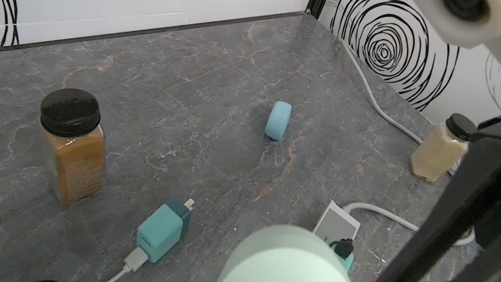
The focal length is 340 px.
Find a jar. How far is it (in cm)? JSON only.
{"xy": [72, 137], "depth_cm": 28.3}
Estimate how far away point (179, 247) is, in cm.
34.4
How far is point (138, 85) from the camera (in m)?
0.47
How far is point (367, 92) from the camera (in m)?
0.67
